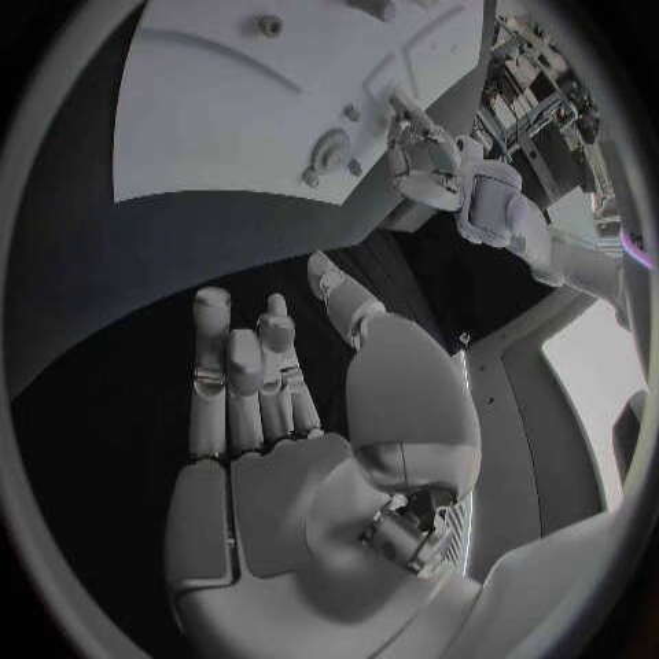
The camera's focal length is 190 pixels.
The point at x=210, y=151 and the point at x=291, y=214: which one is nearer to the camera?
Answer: the point at x=210, y=151
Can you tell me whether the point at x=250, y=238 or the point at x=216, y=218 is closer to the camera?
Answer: the point at x=216, y=218
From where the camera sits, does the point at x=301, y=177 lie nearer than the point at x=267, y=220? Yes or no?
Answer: yes
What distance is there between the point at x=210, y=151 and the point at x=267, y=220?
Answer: 0.15 m
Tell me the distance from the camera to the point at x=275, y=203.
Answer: 0.25 m
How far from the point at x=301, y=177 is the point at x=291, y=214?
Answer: 0.08 m
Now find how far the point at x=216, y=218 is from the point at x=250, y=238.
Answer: 0.09 m
